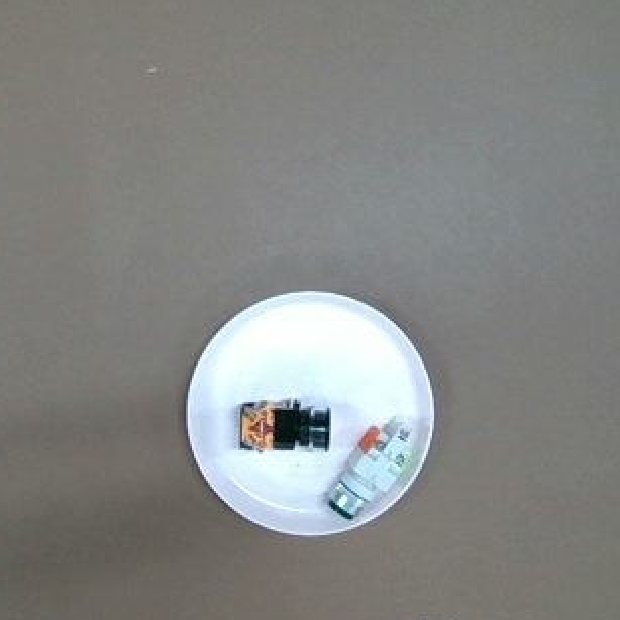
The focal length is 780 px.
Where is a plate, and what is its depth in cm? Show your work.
Position in the image: (318, 348)
Opposite edges: (186, 414), (433, 414)
Apparent span = 433 - 186 = 247 px
Physical span ~ 18.5 cm
Depth = focal length * physical span / apparent span = 780 * 18.5 / 247 = 58.4 cm
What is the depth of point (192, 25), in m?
0.582
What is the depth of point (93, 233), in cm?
59.8
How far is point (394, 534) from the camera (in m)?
0.607
